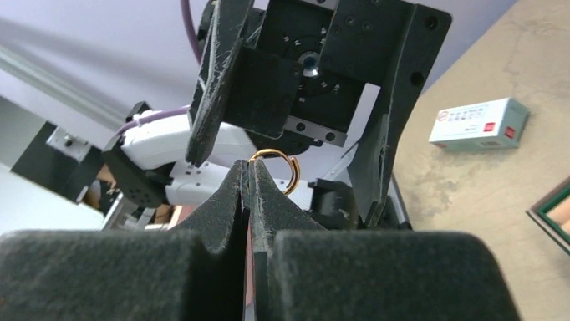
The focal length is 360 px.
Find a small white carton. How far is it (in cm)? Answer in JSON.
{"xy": [476, 124], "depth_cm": 45.9}
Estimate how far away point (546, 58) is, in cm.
45.9
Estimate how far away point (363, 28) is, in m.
0.208
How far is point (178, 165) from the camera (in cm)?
50.5
